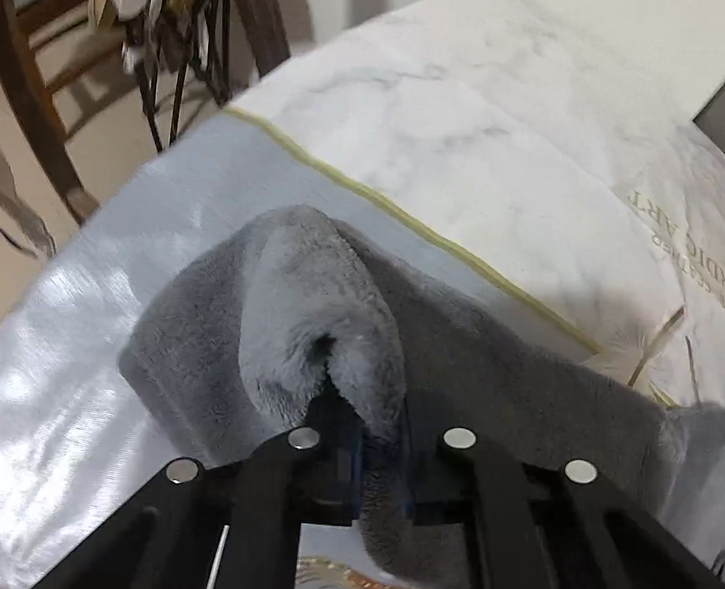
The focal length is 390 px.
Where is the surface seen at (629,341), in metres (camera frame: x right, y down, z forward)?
(0.157, 0.030, 0.190)

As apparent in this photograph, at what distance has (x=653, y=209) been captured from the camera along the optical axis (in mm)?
246

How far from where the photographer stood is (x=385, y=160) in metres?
0.217

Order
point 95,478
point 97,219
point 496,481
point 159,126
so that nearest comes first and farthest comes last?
point 496,481, point 95,478, point 97,219, point 159,126

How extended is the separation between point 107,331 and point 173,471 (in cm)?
12.2

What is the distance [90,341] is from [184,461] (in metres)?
0.125

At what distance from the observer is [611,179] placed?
24.9 cm

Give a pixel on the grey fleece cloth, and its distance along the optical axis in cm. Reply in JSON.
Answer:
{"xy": [320, 309], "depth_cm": 10.0}

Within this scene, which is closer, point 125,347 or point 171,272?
point 125,347

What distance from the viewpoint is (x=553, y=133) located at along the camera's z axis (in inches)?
10.18

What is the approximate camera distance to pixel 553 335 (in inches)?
7.24

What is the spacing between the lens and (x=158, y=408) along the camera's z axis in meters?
0.140

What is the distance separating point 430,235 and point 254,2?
39.7 cm

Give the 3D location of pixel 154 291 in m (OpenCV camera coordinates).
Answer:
(-0.098, 0.000, 0.165)

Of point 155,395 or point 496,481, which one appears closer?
point 496,481

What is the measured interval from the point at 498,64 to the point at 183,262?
12.01 inches

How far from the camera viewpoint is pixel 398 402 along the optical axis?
0.094 meters

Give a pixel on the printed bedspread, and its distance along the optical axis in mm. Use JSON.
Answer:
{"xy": [67, 334], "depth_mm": 151}

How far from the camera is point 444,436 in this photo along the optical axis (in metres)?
0.079
